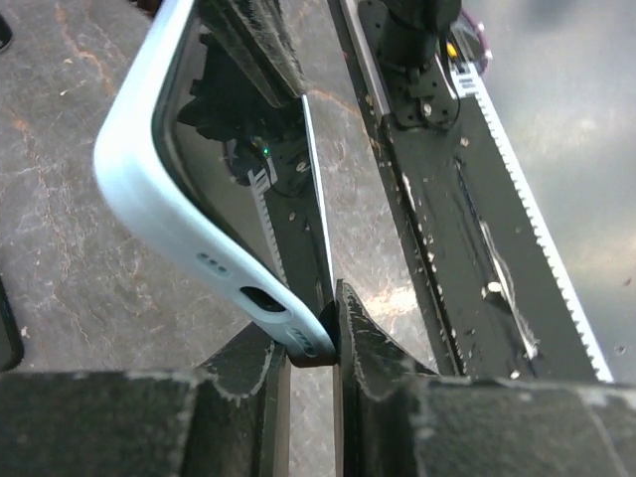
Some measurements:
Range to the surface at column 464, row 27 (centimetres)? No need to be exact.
Roughly 52 centimetres from the viewpoint.

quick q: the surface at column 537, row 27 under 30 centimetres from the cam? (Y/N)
N.

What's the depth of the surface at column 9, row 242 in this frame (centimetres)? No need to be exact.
I'd say 41 centimetres.

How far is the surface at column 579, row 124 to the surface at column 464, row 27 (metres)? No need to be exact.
0.18 metres or so.

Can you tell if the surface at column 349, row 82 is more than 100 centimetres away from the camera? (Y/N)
N.

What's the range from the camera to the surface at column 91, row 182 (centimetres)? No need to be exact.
44 centimetres, roughly.

